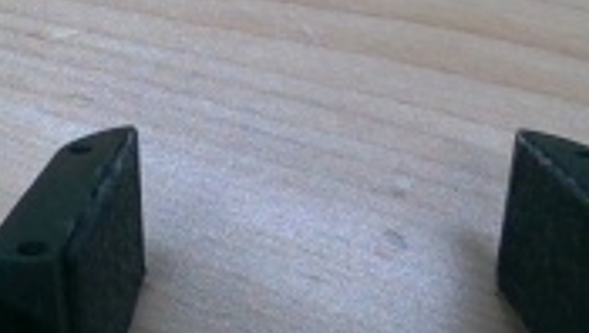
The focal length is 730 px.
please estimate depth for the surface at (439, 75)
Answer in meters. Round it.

0.13 m

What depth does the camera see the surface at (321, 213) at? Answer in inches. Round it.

4 in

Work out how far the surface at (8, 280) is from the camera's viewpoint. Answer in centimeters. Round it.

6 cm

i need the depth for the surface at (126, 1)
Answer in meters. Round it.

0.13 m

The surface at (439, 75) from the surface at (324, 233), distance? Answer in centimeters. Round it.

4 cm

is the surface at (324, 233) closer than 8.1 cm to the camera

No

